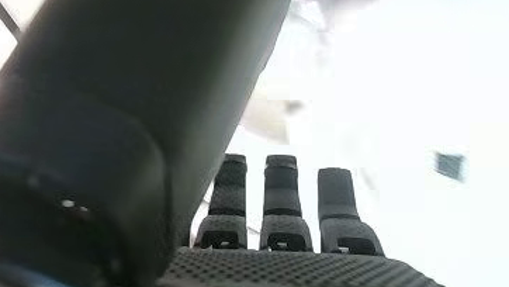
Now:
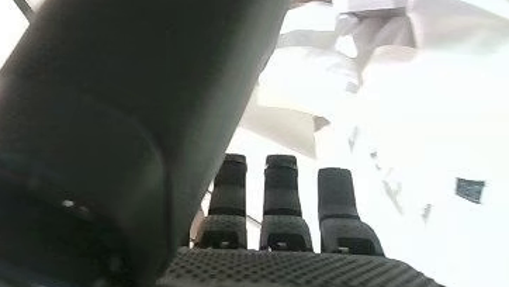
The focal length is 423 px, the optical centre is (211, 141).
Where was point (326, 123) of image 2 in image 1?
[298, 107]
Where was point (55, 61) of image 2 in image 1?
on the gripper
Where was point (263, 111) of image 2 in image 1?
hidden
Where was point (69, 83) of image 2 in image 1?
on the gripper
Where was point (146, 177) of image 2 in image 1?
on the gripper
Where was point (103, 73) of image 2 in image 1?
on the gripper
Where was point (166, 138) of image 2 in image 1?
on the gripper
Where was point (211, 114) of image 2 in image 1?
on the gripper
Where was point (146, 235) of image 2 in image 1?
on the gripper
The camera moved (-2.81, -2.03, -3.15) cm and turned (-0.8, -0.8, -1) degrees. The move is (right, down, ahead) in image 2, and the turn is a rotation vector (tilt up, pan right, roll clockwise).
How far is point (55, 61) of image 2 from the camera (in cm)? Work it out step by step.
In image 1: it moves with the camera, so can't triangulate
Depth ~ 5.2 cm
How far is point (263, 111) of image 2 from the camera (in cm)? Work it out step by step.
In image 1: hidden, so can't triangulate
Depth ~ 61.5 cm
